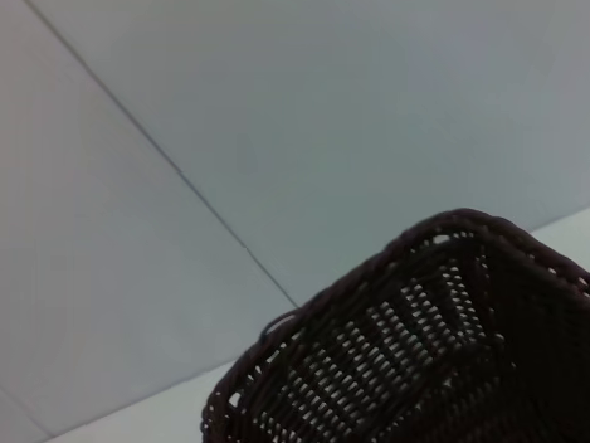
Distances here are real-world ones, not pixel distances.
Q: What distance separates the spot at [106, 389] from the spot at [535, 212]? Roughly is fine.
A: 45 cm
Q: What distance separates the spot at [76, 330] from the spot at [105, 371]? Roughly is fine.
A: 5 cm
Q: What distance separates the spot at [71, 293] from the spot at [169, 208]? Roughly is fine.
A: 14 cm
Q: Camera-to-spot at [219, 347] range? Roughly is fine.
A: 69 cm
Q: Would the spot at [76, 330] be more than 200 cm from the camera in this shot? Answer yes or no.
A: No
Q: Depth to the spot at [169, 208], please. Roughly is fine.
A: 62 cm
